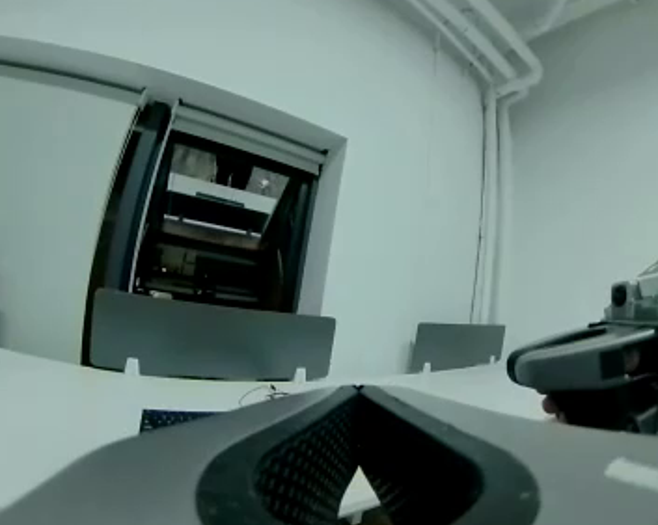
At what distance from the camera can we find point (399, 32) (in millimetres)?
1420

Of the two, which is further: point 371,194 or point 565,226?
point 565,226

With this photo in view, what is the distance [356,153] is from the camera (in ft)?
4.053

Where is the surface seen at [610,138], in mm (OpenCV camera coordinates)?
(1802, -799, 1196)

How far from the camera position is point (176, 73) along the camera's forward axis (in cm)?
86.4

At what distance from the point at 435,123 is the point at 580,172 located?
3.476 feet

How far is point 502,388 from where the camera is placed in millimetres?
1093

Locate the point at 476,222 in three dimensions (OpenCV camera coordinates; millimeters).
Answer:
(982, -266, 1712)

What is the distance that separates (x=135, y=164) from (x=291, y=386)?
3.472 ft

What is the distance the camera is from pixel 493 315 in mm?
1682

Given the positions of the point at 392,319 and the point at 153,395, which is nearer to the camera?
the point at 153,395

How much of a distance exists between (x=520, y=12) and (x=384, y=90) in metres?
1.574

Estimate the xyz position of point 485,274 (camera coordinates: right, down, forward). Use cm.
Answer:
(101.8, 8.7, 166.6)

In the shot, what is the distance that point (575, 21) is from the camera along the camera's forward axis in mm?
1328

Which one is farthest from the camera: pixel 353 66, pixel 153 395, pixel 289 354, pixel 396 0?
pixel 396 0

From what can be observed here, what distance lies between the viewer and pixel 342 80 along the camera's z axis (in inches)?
47.46

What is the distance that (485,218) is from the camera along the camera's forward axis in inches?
67.74

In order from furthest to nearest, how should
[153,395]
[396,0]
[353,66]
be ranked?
1. [396,0]
2. [353,66]
3. [153,395]

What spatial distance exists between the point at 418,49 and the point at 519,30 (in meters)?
0.942

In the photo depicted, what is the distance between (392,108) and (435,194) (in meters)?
0.537

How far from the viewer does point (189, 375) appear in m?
0.852

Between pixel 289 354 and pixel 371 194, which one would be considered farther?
pixel 371 194

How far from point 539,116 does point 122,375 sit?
2833 millimetres
